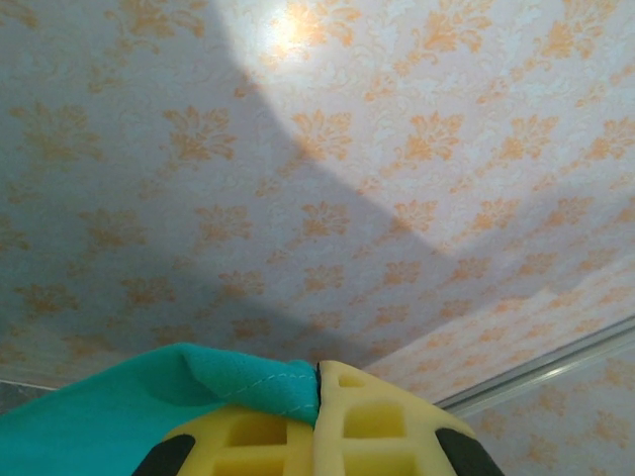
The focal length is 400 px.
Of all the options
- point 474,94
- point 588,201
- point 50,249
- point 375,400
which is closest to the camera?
point 375,400

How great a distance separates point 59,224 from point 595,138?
48.2 cm

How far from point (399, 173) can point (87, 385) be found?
0.998 feet

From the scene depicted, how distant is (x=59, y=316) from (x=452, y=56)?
443 mm

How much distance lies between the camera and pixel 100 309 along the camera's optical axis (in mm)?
415

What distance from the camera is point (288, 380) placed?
7.6 centimetres

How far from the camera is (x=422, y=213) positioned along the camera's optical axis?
1.318 feet

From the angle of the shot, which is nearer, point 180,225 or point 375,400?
point 375,400

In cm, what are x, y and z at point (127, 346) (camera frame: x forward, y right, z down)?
(47.5, -23.0, 13.1)

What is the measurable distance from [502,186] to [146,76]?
330 mm

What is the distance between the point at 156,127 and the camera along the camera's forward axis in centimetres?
27.9

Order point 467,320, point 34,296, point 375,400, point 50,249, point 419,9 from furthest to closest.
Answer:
point 467,320 → point 34,296 → point 50,249 → point 419,9 → point 375,400

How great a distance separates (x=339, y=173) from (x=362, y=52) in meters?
0.103

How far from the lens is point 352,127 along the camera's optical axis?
312mm

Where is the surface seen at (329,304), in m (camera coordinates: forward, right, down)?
(0.494, 0.014, 0.083)

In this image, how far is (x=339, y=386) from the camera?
8.0cm

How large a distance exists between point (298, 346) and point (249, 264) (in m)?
0.199

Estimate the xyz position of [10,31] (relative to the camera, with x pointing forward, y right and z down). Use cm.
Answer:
(22.0, -17.4, -11.7)

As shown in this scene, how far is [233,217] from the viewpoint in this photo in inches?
14.06

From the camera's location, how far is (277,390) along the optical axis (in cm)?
7.4

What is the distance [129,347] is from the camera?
478mm

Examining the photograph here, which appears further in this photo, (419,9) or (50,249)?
(50,249)

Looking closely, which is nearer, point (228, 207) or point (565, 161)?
point (228, 207)
